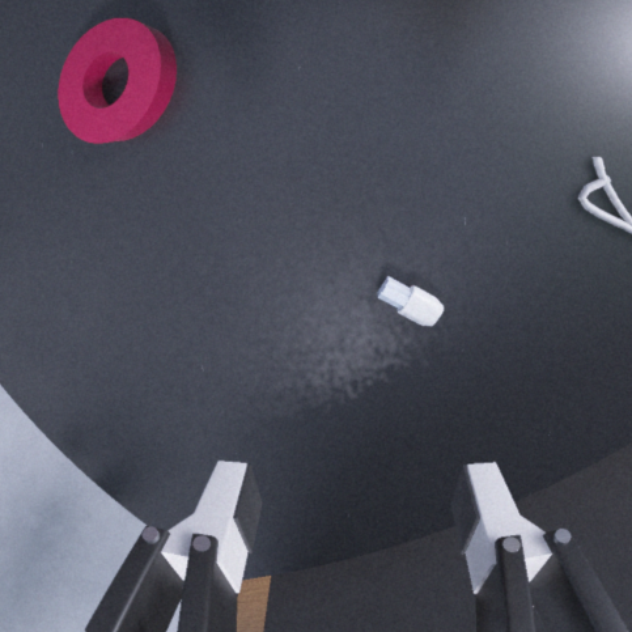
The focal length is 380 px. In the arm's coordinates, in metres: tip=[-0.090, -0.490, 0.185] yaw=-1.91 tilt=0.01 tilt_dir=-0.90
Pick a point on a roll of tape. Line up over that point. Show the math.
Roll of tape: pixel (140, 90)
Where the gripper would land: (356, 310)
Offset right in the picture ≈ -0.110 m
Offset up in the picture ≈ 0.134 m
Picture right, in the arm's axes = (cos(yaw), sin(yaw)) = (cos(-1.91), sin(-1.91)) = (-0.333, -0.943)
Picture up, in the arm's axes = (-sin(yaw), cos(yaw)) = (0.943, -0.333)
Move = offset right · picture right + offset up · picture up = -0.110 · (-0.333, -0.943) + 0.134 · (0.943, -0.333) = (0.163, 0.059) m
Goal = tip + move = (-0.090, -0.490) + (0.163, 0.059) = (0.073, -0.431) m
Distance to move = √(0.163² + 0.059²) = 0.173 m
Lined up before moving (within 0.02 m)? 0.173 ≥ 0.02, so no
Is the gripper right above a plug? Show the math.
Plug: pixel (411, 301)
Where the gripper would land: (356, 310)
Offset right in the picture ≈ 0.030 m
Offset up in the picture ≈ 0.011 m
Picture right, in the arm's axes = (cos(yaw), sin(yaw)) = (cos(-1.91), sin(-1.91)) = (-0.333, -0.943)
Picture up, in the arm's axes = (-sin(yaw), cos(yaw)) = (0.943, -0.333)
Move = offset right · picture right + offset up · picture up = 0.030 · (-0.333, -0.943) + 0.011 · (0.943, -0.333) = (0.000, -0.032) m
Goal = tip + move = (-0.090, -0.490) + (0.000, -0.032) = (-0.090, -0.522) m
Distance to move = √(0.000² + (-0.032)²) = 0.032 m
Lined up (within 0.02 m)? 0.032 ≥ 0.02, so no
